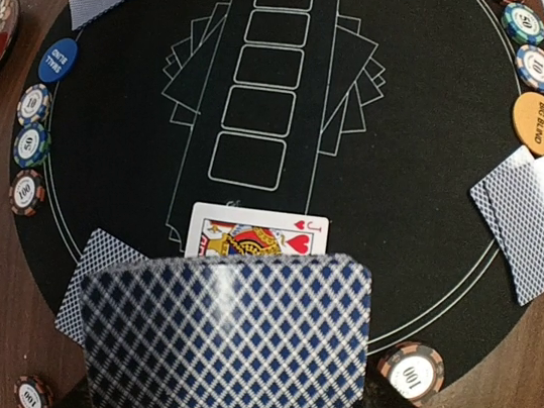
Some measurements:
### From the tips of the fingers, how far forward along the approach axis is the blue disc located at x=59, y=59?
About 9.3 inches.

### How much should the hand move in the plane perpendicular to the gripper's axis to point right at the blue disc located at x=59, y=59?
Shift it 6.5 inches to the left and 3.0 inches up.

